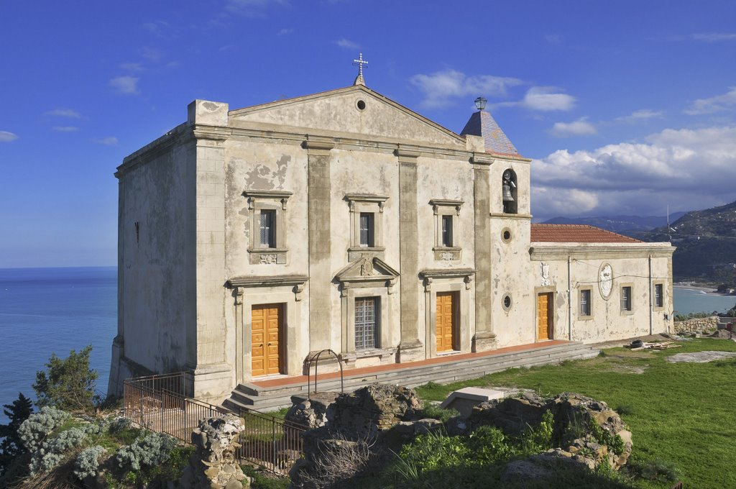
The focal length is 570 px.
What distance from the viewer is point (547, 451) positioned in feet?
24.2

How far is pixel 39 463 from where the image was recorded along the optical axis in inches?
501

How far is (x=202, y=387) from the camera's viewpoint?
15711 millimetres

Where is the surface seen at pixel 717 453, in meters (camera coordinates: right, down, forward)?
(6.41, 3.83, 10.52)

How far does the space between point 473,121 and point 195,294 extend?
46.2ft

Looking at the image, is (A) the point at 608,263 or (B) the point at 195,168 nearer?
(B) the point at 195,168

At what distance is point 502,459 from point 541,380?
36.2 ft

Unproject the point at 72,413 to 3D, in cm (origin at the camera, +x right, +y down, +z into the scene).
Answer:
(-816, 467, 1582)

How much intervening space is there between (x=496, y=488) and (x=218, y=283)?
444 inches

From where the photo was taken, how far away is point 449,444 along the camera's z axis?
8.29 metres

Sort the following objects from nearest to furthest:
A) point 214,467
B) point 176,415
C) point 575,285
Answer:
point 214,467, point 176,415, point 575,285

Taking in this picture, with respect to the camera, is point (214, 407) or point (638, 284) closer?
point (214, 407)

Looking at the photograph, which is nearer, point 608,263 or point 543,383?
point 543,383

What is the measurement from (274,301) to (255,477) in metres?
7.17

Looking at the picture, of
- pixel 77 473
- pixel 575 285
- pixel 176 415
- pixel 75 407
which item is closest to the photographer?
pixel 77 473

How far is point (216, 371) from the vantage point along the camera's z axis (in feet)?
52.3

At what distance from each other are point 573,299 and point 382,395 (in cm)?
1657

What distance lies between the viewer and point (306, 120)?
59.3 feet

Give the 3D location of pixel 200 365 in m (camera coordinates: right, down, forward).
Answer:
(-4.64, 3.35, 15.87)

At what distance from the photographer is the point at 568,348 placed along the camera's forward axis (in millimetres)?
22375

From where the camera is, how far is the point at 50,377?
18625mm

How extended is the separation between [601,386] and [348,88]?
1209cm

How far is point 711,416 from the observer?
1335cm
